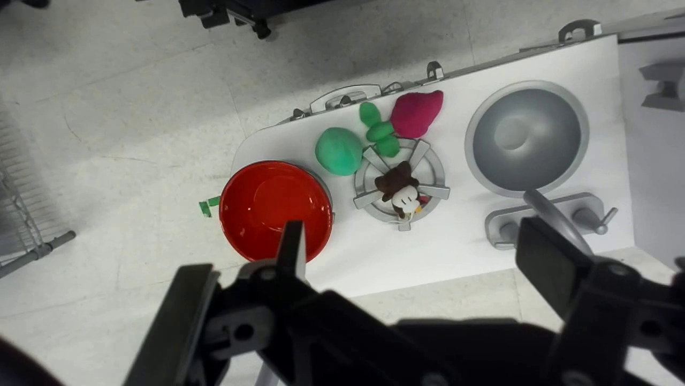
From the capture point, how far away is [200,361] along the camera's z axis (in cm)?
8.8

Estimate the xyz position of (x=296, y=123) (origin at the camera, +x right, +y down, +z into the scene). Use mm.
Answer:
(-70, -107, 590)

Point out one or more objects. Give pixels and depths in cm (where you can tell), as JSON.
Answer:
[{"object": "sink", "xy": [527, 139], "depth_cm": 56.7}, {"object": "green ball", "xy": [339, 151], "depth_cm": 52.9}, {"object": "bear plush toy", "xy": [396, 179], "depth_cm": 55.7}, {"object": "grey stove ring", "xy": [440, 173]}, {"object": "red bowl", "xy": [267, 204], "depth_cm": 59.9}]

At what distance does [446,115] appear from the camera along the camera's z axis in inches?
22.00

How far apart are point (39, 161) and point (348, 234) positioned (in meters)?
1.08

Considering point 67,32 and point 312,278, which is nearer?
point 312,278

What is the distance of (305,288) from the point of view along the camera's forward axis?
106 millimetres

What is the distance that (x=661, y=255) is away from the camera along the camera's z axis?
49.7 cm

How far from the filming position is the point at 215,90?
105.6cm

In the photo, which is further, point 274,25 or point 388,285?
point 274,25

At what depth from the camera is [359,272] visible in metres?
0.64

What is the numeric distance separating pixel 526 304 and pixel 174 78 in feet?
3.81

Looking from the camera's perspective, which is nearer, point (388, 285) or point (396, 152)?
point (396, 152)

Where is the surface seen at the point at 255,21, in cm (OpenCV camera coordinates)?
(-20.7, -40.7, 92.6)

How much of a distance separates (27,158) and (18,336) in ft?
2.14

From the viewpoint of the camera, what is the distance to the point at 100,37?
1051 mm

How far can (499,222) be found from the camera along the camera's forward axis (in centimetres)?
57.4

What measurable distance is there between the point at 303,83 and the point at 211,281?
970mm
